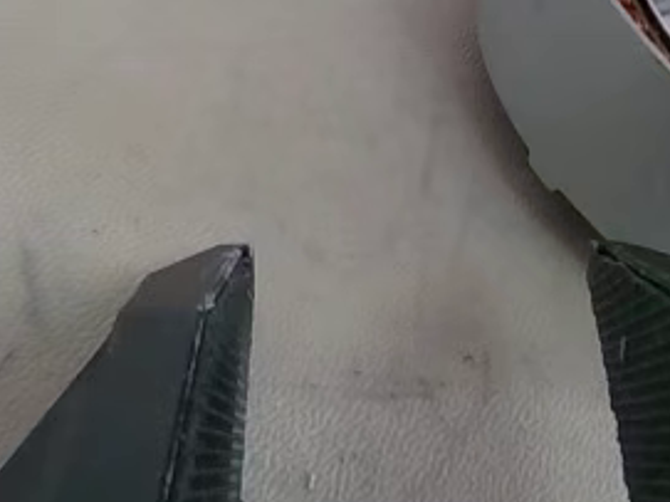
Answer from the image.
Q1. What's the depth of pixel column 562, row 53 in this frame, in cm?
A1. Close to 11.9 centimeters.

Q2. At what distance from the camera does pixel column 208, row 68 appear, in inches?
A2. Looks like 4.9 inches.

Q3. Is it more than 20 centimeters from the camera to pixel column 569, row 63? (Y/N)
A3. N

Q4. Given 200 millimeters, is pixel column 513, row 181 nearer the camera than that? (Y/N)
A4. Y

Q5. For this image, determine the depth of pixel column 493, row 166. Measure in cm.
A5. The depth is 13.3 centimeters.

